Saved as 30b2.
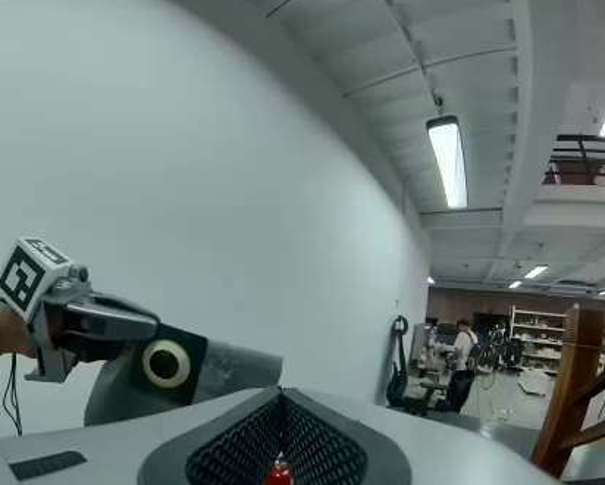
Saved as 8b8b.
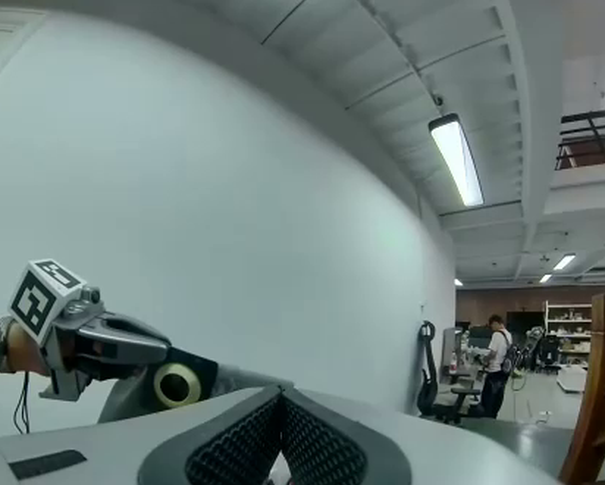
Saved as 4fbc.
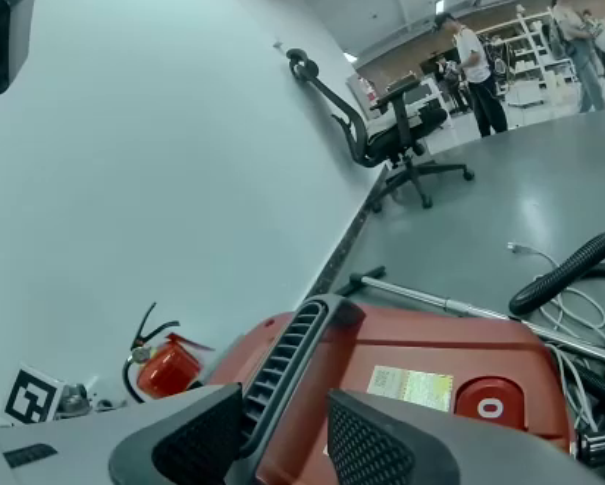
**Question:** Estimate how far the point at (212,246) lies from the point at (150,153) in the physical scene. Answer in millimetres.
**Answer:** 328 millimetres

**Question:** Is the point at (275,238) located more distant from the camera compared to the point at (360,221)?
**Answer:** Nope

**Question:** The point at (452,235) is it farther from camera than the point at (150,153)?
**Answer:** Yep

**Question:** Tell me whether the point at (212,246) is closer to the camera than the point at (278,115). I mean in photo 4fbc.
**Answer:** Yep

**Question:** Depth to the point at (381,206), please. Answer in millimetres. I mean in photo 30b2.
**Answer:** 1764 millimetres

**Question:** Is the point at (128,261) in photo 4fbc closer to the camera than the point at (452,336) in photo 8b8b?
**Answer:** Yep

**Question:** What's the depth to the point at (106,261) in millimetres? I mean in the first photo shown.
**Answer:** 434 millimetres

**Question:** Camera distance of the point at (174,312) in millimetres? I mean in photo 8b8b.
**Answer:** 580 millimetres

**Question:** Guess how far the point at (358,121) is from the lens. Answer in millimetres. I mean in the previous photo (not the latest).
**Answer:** 1601 millimetres

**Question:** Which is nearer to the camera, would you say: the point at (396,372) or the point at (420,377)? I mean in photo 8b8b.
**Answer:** The point at (396,372)

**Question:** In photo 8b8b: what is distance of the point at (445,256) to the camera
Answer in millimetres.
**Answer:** 2894 millimetres

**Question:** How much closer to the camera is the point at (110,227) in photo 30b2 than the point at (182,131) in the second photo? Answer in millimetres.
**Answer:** 241 millimetres

